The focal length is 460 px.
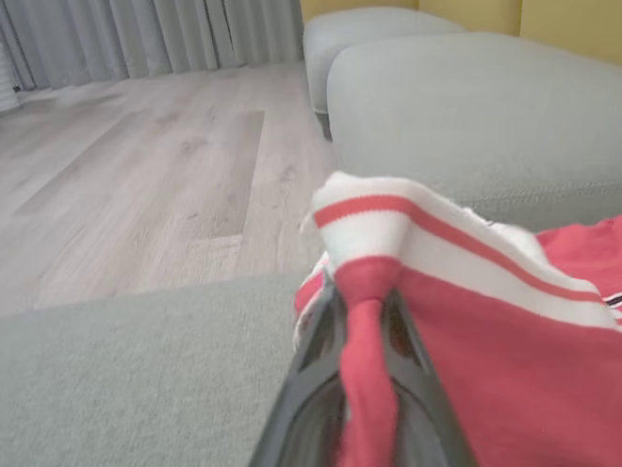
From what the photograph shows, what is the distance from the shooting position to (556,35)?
116.3cm

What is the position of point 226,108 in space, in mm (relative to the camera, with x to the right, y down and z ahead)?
(-399, -596, 2299)

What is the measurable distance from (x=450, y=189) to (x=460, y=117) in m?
0.174

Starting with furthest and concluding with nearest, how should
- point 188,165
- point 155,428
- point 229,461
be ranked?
point 188,165, point 155,428, point 229,461

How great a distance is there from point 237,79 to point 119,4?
100.7cm

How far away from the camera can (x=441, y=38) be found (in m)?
1.229

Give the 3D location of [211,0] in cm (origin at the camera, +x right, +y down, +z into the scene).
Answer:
(-65.2, -154.7, 320.8)

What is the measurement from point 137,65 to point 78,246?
8.315ft

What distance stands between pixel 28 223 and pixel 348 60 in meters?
1.010

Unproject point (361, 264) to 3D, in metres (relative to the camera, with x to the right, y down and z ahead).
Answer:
(0.010, 0.006, 0.088)

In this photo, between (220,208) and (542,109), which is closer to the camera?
(542,109)

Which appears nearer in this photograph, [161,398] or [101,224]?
[161,398]

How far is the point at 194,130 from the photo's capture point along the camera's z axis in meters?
2.029

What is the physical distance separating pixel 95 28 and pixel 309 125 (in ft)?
7.086

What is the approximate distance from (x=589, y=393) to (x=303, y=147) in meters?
1.615

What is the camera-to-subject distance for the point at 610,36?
3.103ft

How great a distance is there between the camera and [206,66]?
133.32 inches

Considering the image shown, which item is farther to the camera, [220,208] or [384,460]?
[220,208]

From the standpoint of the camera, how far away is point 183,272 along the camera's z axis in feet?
3.444

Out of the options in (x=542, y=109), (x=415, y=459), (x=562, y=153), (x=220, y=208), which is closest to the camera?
(x=415, y=459)

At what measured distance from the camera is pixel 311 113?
2079 millimetres

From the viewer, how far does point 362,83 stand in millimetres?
942

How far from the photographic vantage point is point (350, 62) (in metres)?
1.171
